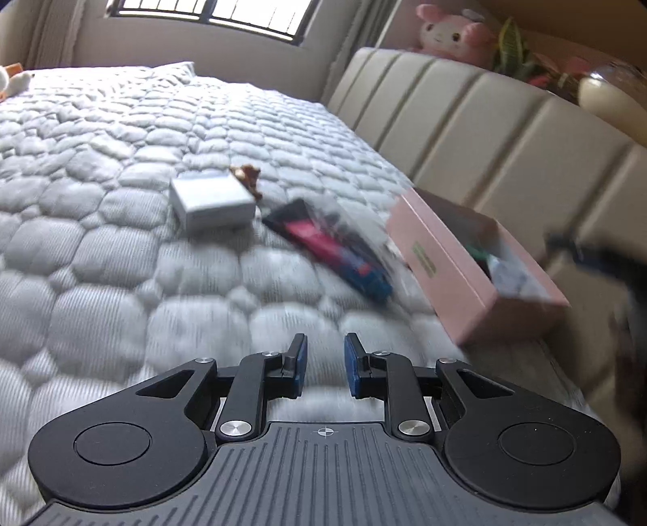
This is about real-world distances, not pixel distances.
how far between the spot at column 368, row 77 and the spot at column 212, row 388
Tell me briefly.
Roughly 42.5 inches.
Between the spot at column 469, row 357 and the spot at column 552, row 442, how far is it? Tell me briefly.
9.2 inches or so.
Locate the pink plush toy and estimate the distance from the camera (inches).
column 452, row 34, 32.5 inches
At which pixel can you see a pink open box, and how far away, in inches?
column 449, row 259, 11.1 inches
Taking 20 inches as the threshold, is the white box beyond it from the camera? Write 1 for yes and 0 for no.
0
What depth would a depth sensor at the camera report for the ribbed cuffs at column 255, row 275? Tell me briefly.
I can't see the ribbed cuffs here.
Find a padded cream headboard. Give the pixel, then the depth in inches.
column 485, row 134, 18.8 inches
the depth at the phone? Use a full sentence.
I'd need a view that shows the phone, and this one doesn't.
